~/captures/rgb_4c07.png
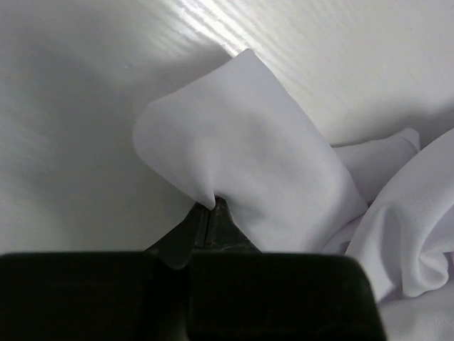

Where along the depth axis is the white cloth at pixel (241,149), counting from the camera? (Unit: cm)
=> 13 cm
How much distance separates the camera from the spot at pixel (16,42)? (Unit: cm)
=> 10 cm
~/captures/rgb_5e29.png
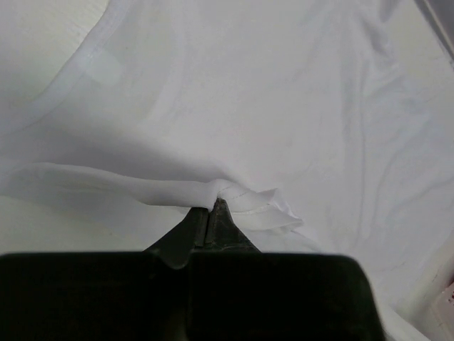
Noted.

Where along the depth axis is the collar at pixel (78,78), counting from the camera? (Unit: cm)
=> 23 cm
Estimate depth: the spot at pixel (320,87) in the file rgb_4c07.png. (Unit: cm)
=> 14 cm
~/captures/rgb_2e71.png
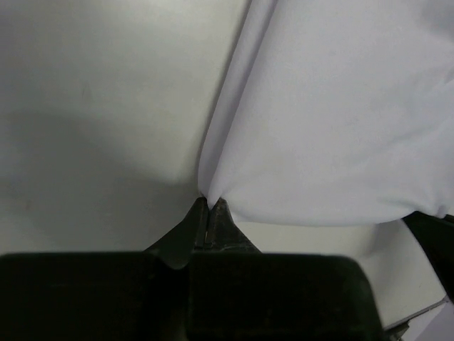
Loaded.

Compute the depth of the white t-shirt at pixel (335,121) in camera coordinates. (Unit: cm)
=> 16 cm
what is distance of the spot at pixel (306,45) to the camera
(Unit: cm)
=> 13 cm
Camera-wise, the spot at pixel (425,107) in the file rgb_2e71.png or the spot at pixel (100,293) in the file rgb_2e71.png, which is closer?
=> the spot at pixel (100,293) in the file rgb_2e71.png
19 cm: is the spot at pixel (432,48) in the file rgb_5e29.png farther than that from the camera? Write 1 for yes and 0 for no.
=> 1
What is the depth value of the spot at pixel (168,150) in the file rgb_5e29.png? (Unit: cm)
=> 27 cm
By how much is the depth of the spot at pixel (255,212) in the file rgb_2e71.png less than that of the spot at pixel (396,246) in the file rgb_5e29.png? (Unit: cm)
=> 26 cm
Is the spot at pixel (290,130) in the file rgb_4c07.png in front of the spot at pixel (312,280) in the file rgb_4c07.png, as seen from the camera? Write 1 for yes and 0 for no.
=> 0
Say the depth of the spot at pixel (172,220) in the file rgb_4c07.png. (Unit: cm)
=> 15 cm
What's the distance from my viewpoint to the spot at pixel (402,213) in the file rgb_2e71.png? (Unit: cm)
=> 24 cm
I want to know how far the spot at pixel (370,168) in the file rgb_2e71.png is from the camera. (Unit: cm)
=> 20 cm
